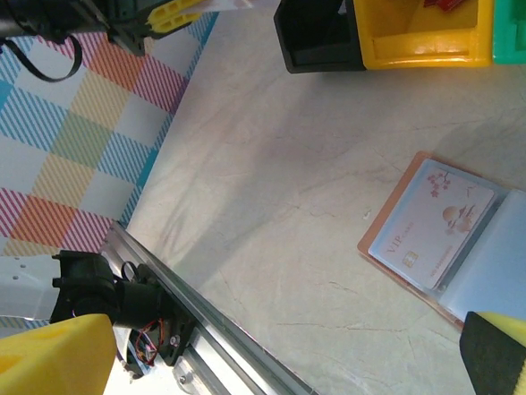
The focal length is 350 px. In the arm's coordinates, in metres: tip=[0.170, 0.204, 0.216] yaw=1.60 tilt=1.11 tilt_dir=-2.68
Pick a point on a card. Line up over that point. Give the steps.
Card: pixel (442, 206)
Going straight down, the gripper lands at: (487, 361)
Gap right in the picture ≈ -0.001 m
Gap up in the picture ≈ 0.110 m
Picture right, in the arm's axes = (cos(yaw), sin(yaw)) = (cos(1.60), sin(1.60)) = (-0.029, 1.000)
Picture up, in the arm's axes = (-sin(yaw), cos(yaw)) = (-1.000, -0.029)
Move = gap right × picture right + gap up × picture up = -0.001 × (-0.029, 1.000) + 0.110 × (-1.000, -0.029) = (-0.110, -0.004) m
New position = tip + move = (0.170, 0.204) + (-0.110, -0.004) = (0.060, 0.200) m
Length of the move = √((-0.110)² + (-0.004)²) = 0.110 m
Lined up before the move (within 0.02 m)? 0.110 ≥ 0.02, so no
